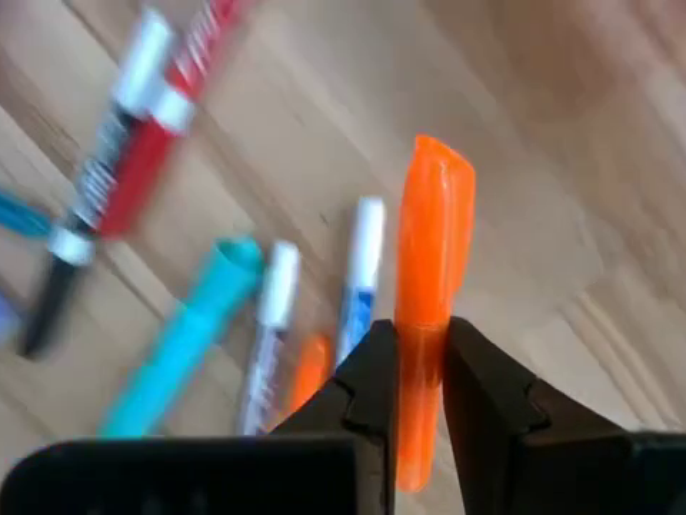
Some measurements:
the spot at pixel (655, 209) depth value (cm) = 14.0
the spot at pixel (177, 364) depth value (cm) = 17.1
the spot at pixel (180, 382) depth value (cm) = 17.6
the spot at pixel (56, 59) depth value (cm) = 17.0
